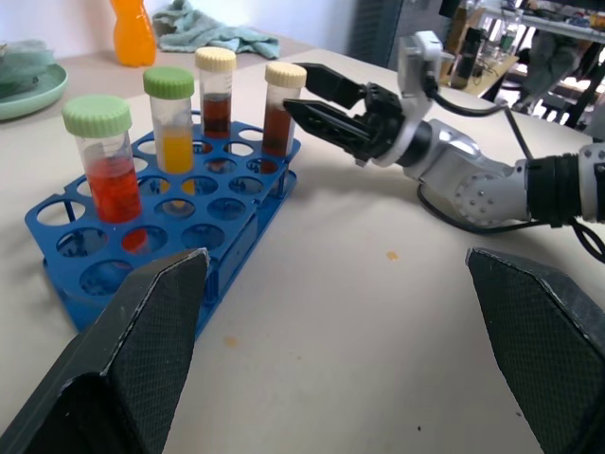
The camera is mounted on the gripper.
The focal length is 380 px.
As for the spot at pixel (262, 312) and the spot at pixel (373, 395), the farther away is the spot at pixel (262, 312).
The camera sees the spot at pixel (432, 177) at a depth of 36.3 cm.
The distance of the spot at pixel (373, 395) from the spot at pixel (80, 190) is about 26.3 cm.
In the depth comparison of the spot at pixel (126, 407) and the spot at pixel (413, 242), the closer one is the spot at pixel (126, 407).
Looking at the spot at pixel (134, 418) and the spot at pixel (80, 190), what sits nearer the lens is the spot at pixel (134, 418).
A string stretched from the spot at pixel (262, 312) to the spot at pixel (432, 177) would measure 21.5 cm.
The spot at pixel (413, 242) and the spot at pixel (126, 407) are 30.6 cm apart.
